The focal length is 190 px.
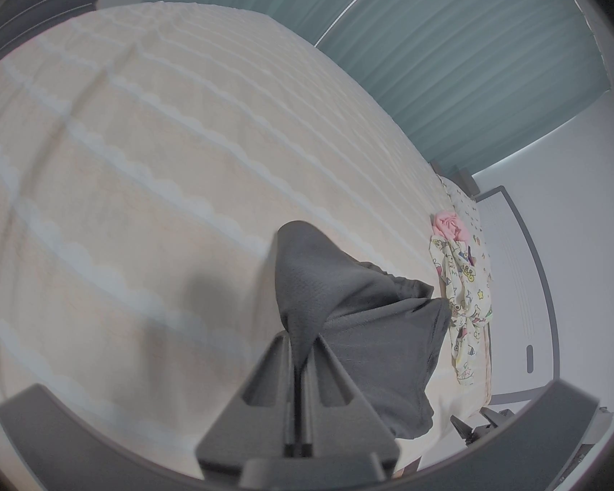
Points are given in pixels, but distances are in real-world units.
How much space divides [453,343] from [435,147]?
161.0cm

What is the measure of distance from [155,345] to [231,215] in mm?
108

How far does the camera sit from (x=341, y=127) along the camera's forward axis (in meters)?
0.349

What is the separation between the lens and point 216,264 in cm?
12.5

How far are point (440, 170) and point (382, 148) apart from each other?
1.366 metres

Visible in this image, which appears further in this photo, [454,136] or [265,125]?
[454,136]

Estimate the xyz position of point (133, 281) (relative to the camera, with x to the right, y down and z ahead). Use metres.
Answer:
(-0.107, 0.023, 0.088)

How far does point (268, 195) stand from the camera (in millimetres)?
175

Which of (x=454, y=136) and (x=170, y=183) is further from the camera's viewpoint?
(x=454, y=136)

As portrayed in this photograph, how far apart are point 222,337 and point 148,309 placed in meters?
0.051

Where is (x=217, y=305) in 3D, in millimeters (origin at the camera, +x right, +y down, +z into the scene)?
(-61, 42, 117)

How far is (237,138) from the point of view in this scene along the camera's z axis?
0.172m

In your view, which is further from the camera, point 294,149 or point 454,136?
point 454,136

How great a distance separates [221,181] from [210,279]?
3.32 inches

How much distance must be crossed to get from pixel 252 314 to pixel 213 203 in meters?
0.092

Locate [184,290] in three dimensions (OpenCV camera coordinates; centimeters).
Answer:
(-8.0, 3.0, 10.7)

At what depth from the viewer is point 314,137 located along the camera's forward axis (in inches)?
10.47

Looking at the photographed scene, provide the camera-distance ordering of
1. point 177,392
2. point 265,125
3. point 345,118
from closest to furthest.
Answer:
point 177,392
point 265,125
point 345,118

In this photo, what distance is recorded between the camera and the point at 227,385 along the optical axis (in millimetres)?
101

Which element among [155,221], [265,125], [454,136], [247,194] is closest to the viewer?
[155,221]

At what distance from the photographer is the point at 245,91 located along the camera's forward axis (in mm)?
206

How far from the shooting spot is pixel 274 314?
5.53 inches

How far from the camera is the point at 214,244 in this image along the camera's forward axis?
0.423ft
